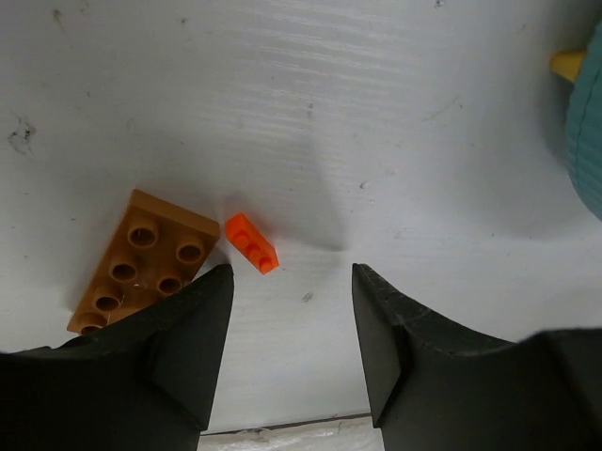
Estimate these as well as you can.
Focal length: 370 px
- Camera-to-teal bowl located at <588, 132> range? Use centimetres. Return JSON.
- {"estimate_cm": 11.5}
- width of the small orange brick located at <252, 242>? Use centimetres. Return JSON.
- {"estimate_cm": 1.1}
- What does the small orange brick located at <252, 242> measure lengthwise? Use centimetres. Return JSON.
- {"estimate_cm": 2.5}
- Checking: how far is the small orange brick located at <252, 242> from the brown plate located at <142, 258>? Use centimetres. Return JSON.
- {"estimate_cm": 3.8}
